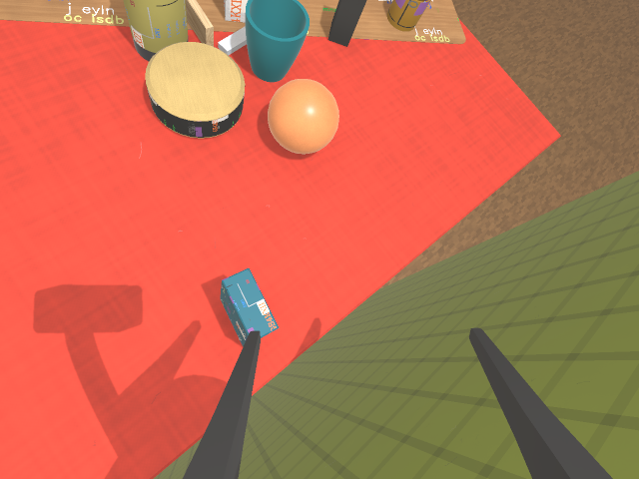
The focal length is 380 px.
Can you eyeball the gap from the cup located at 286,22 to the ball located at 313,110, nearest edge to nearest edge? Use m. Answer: 0.026
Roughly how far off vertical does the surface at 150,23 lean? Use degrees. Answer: 0
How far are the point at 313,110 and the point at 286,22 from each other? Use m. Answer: 0.121
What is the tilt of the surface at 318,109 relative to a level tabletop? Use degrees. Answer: 24
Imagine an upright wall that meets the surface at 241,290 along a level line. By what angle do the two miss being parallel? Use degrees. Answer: 90
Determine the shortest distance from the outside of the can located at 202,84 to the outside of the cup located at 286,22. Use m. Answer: 0.020
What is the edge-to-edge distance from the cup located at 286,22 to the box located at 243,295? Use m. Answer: 0.210
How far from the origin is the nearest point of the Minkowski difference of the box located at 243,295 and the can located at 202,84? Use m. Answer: 0.146
